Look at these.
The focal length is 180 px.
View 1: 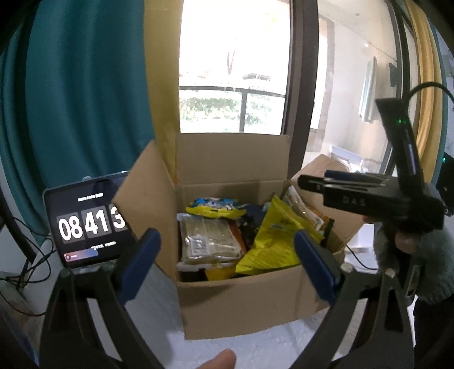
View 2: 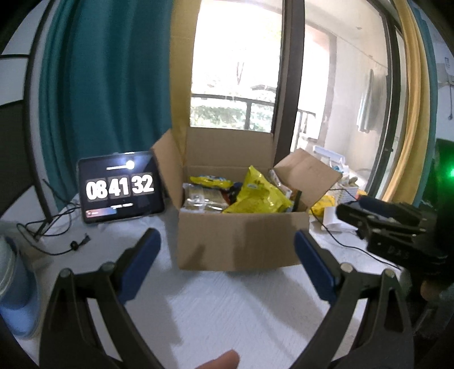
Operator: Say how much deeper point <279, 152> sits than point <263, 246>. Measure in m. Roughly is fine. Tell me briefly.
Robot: Estimated 0.32 m.
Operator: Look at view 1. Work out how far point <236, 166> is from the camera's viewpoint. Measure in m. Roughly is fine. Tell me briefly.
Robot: About 0.39 m from the camera.
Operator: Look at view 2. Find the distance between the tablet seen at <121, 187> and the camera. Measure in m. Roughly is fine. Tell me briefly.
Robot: Close to 0.41 m.
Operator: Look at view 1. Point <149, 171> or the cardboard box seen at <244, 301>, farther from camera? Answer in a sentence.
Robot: Point <149, 171> sits farther back.
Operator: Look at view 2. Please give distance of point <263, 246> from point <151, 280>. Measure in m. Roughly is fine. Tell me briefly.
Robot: Around 0.23 m.
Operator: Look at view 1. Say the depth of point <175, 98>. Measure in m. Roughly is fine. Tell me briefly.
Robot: Looks like 0.29 m.
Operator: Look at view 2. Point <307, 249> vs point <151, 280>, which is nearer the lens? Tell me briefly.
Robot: Closer: point <307, 249>
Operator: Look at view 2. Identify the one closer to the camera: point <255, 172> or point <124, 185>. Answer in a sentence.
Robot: It looks like point <255, 172> is nearer.
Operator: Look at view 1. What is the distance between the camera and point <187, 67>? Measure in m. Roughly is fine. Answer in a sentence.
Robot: The camera is 0.39 m from point <187, 67>.
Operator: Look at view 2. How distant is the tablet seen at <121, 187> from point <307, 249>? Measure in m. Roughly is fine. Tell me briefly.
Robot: Straight line: 0.46 m.
